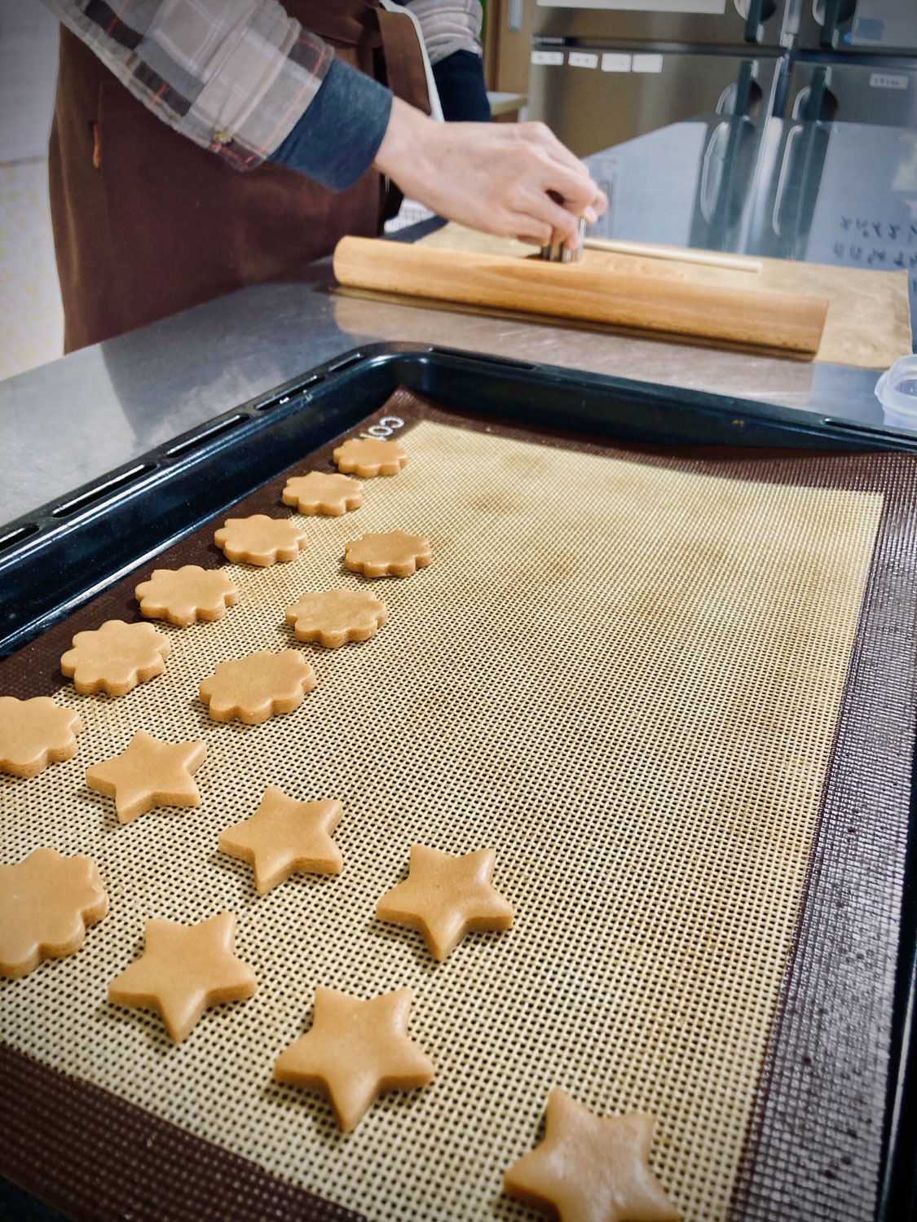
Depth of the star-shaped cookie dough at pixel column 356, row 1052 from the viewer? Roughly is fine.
~460 mm.
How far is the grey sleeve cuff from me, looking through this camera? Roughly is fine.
~821 mm.
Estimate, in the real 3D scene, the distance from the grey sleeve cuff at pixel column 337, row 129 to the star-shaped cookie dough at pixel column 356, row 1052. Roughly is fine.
~590 mm.
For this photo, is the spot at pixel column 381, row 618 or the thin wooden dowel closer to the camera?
The spot at pixel column 381, row 618.
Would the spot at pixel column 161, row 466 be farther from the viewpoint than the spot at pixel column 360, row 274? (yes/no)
No.
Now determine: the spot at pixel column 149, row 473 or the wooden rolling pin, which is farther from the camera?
The wooden rolling pin.
